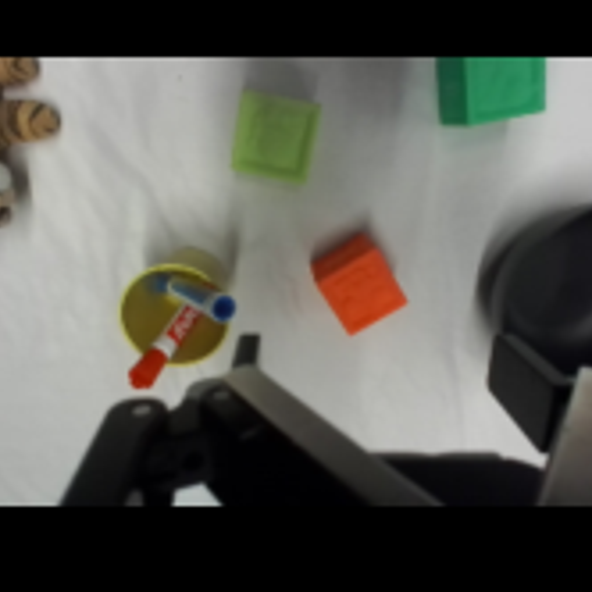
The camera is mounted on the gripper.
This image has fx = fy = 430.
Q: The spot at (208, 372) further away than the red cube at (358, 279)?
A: yes
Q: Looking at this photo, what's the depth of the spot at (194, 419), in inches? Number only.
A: 4.1
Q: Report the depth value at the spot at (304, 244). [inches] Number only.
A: 15.0
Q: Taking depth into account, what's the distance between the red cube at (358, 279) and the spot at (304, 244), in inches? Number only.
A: 2.5
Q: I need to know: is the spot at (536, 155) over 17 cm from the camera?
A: yes
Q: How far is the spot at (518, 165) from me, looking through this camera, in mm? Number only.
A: 369
